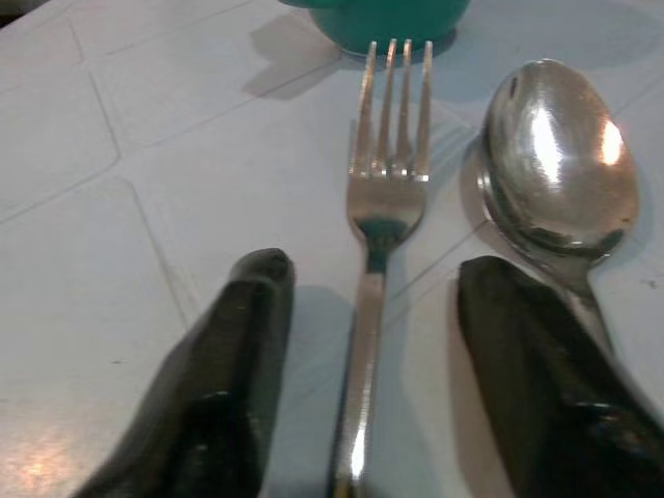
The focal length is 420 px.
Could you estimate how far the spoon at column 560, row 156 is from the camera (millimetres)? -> 110 mm
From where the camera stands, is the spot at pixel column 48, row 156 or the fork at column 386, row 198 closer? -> the fork at column 386, row 198
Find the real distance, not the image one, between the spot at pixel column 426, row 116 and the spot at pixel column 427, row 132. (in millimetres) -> 8 mm
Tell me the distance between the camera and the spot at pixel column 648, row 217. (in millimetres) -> 114 mm
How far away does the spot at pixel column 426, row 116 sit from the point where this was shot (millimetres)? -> 138 mm
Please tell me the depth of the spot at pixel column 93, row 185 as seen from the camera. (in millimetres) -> 137 mm
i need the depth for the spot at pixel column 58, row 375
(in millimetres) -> 97 mm
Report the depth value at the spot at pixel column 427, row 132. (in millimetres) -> 134 mm
